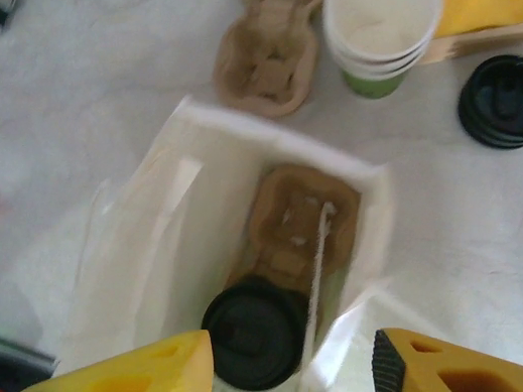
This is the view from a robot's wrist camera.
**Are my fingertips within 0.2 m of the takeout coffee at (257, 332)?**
No.

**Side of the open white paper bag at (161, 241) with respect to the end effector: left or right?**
That's left.

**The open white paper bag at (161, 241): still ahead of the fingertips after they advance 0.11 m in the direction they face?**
Yes.

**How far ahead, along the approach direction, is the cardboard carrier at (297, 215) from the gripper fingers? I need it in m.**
I'd say 0.321 m.

